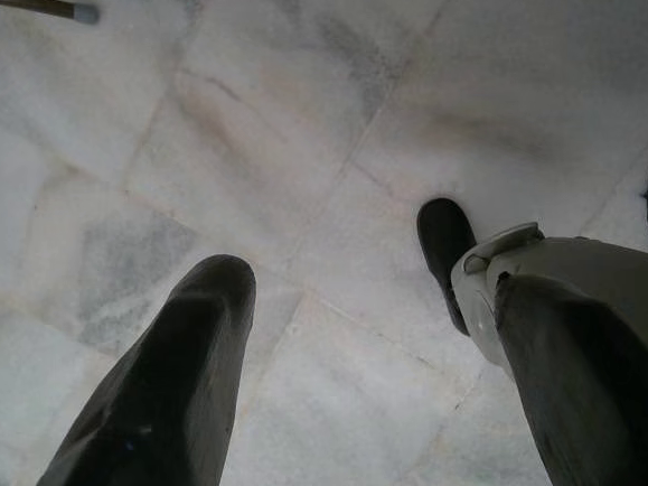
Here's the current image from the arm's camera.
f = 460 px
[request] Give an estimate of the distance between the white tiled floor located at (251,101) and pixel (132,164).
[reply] 20.1 centimetres
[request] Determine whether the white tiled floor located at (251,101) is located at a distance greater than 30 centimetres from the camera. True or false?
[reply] true
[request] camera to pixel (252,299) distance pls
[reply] 10.2 centimetres.
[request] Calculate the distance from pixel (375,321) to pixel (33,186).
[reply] Best guess: 55.8 centimetres.
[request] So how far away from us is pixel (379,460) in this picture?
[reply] 68.7 centimetres or so.
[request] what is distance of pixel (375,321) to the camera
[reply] Roughly 66.0 centimetres from the viewpoint.
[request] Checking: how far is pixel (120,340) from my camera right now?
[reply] Approximately 72.7 centimetres.
